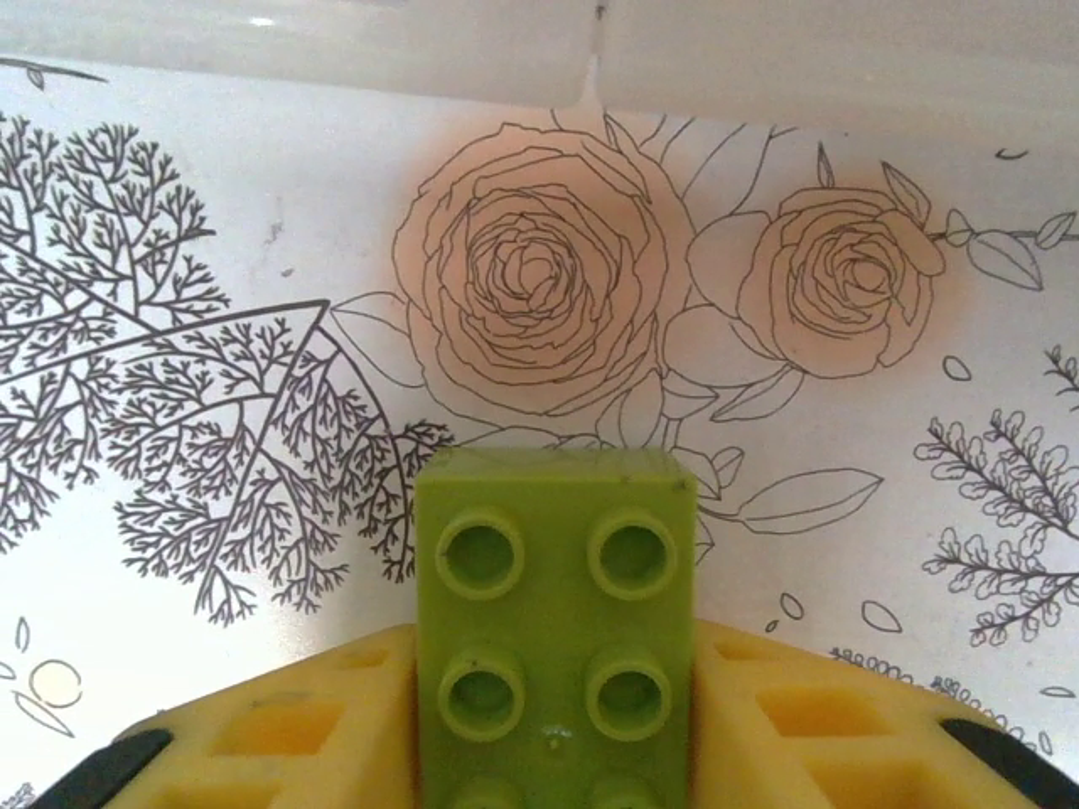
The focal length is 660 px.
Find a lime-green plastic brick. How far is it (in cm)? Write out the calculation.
Location: (557, 573)
Opposite edges: (417, 628), (695, 628)
Span in pixels = 695 - 417 = 278 px
Actual span ≈ 3.2 cm
Distance = focal length * actual span / span in pixels = 660 * 3.2 / 278 = 7.6 cm
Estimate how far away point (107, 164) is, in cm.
8.7
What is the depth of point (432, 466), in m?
0.08
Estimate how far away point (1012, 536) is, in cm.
9.3
